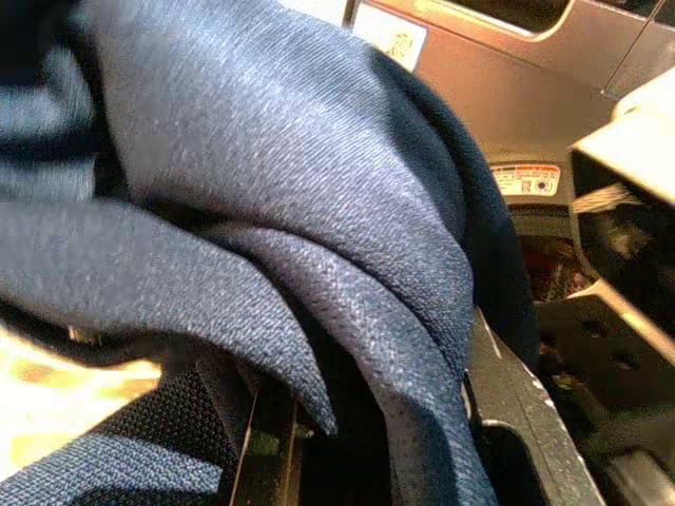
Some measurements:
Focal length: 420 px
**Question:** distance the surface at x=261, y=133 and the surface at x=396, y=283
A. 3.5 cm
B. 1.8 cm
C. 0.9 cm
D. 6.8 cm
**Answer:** A.

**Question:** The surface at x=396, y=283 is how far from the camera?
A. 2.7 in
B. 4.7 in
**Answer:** A.

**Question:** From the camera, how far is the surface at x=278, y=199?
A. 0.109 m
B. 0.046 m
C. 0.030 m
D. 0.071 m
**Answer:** D.

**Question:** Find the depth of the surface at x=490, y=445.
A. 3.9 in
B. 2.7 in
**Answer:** B.

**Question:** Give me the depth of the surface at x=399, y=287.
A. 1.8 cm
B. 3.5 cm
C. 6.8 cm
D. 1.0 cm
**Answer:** C.

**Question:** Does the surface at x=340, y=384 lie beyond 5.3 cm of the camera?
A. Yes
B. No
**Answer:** A.

